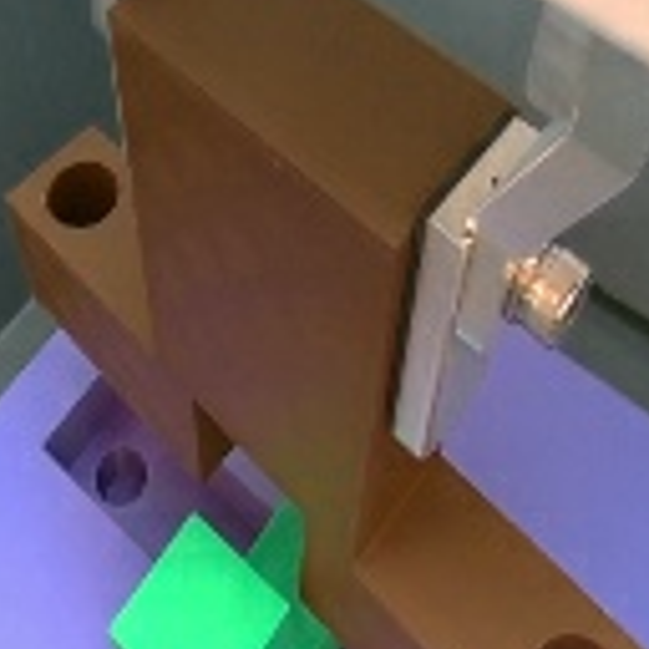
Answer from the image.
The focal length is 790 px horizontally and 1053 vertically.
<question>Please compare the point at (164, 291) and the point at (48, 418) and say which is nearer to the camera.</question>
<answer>The point at (164, 291)</answer>
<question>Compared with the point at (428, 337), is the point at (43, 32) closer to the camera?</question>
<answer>No</answer>
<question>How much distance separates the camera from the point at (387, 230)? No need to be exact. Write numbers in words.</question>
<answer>Eleven centimetres</answer>
